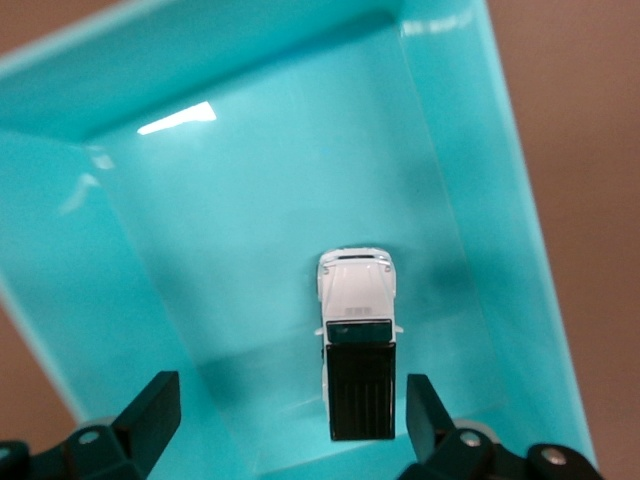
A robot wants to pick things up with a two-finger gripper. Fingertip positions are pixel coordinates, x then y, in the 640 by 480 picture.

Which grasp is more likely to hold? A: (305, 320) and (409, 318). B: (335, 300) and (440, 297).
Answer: A

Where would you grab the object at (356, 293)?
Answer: [[308, 339], [405, 338]]

